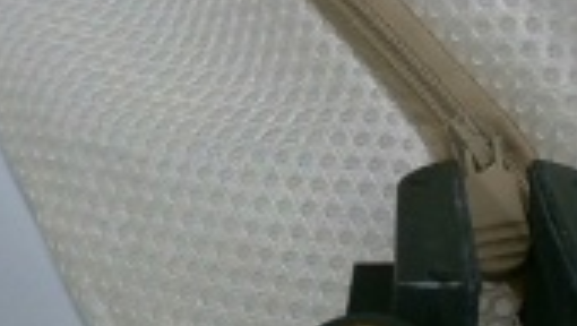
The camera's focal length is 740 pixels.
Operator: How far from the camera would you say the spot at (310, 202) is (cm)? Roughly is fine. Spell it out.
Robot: Ten centimetres.
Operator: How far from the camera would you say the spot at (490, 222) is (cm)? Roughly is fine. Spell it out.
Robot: Nine centimetres.
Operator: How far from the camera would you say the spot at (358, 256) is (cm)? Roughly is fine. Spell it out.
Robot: Ten centimetres.
